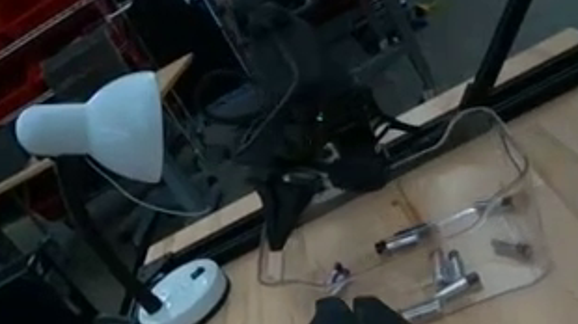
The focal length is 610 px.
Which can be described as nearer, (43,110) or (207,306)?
(43,110)

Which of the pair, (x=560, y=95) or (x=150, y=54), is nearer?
(x=560, y=95)

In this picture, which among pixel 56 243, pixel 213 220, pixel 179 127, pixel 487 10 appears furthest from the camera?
pixel 56 243

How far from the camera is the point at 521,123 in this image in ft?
2.509

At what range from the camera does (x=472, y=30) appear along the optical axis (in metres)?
3.637

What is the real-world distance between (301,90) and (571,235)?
0.280m

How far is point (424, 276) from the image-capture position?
23.20 inches

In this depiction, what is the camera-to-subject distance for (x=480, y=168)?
2.362ft

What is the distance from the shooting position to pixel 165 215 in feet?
11.770

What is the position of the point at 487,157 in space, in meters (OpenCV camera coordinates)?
(0.239, -0.005, 0.731)

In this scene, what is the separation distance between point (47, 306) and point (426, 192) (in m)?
2.159

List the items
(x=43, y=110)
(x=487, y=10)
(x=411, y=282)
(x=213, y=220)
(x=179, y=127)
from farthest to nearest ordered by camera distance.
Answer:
(x=487, y=10), (x=179, y=127), (x=213, y=220), (x=43, y=110), (x=411, y=282)

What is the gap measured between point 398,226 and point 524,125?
0.688 feet

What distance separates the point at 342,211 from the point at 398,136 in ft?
0.474

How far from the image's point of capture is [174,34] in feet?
13.282

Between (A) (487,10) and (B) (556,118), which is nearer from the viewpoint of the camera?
(B) (556,118)

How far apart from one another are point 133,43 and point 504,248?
3.535 m

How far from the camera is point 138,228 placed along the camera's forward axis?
11.783 ft

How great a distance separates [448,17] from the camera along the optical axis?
4.046m

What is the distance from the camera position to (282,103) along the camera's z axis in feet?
1.687

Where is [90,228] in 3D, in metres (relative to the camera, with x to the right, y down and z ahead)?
(-0.233, 0.078, 0.704)

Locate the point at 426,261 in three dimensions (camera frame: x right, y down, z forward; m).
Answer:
(0.138, 0.101, 0.603)

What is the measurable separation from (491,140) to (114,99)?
0.455 metres
